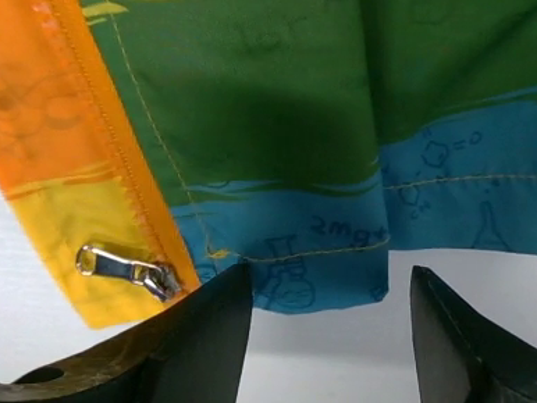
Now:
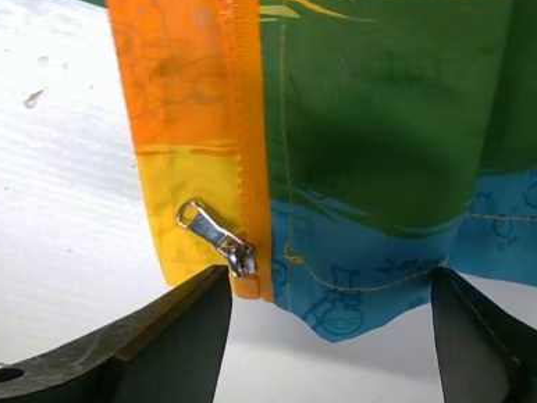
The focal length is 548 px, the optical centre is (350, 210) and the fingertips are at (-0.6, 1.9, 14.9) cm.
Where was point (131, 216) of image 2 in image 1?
[7, 259]
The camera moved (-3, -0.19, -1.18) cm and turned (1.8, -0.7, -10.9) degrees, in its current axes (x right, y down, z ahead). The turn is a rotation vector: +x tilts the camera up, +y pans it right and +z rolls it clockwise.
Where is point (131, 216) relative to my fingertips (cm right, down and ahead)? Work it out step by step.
Same point in image 1: (7, 259)
Lens distortion: small
Corrected for the turn = (7, 259) rotated by (-1.8, 0.7, 10.9) degrees = (11, 211)
Disparity in x = 11 - 131 = -120 px
Pixels from centre = 11 - 350 = -339 px
Depth = (focal length * move right - pixels from centre * move ahead) / disparity = (548 * (-3) - (-339) * (-1.18)) / (-120) = (-1644 - 400.02) / (-120) = -2044.02 / (-120) = 17.0 cm
Right of the camera = (x - centre x) * depth / focal length = (131 - 350) * 17.0 / 548 = -6.8 cm
Down from the camera = (y - centre y) * depth / focal length = (216 - 210) * 17.0 / 548 = 0.2 cm
Offset = (right, down, depth) - fingertips = (-6.8, 0.2, 17.0) - (-0.6, 1.9, 14.9) = (-6.2, -1.7, 2.1) cm
Would closing now pinch that exact spot? no
